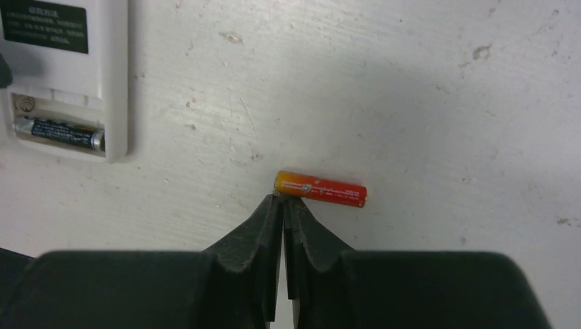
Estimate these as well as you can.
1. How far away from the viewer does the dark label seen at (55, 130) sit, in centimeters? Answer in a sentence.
In camera coordinates, the dark label seen at (55, 130) has a depth of 13.7 centimeters.
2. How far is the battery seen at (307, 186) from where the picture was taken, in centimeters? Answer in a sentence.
The distance between the lens and the battery seen at (307, 186) is 13.9 centimeters.
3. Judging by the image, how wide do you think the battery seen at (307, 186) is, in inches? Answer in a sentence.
In reality, the battery seen at (307, 186) is 0.4 inches wide.
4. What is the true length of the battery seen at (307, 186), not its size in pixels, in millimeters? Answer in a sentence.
In real life, the battery seen at (307, 186) is about 43 millimeters long.
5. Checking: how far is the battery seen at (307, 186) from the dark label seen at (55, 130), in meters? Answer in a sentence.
The battery seen at (307, 186) and the dark label seen at (55, 130) sit about 0.121 meters from each other.
